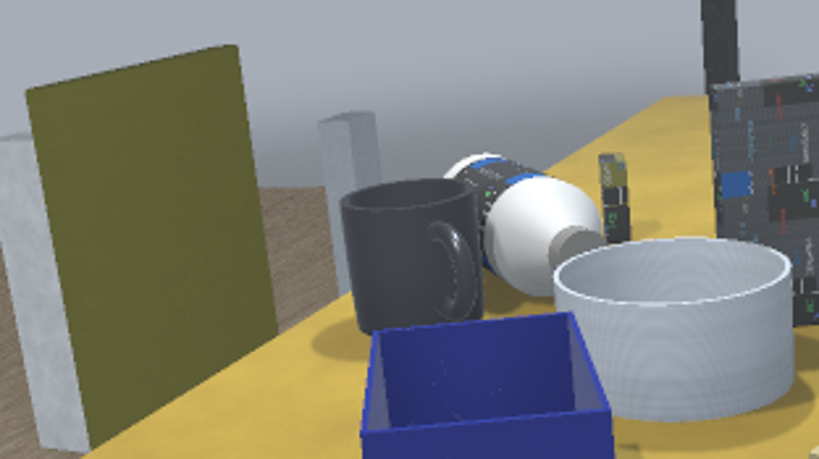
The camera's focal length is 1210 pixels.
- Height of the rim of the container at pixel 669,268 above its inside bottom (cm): 4.5
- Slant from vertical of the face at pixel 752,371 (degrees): 1
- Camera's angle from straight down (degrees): 76
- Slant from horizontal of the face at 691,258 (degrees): 90
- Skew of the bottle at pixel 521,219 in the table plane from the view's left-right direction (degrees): 73
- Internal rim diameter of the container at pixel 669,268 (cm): 9.8
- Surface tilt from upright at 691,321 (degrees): 0
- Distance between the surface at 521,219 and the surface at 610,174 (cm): 13.1
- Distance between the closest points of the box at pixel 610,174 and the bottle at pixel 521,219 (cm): 3.8
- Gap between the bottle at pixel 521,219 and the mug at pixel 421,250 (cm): 0.7
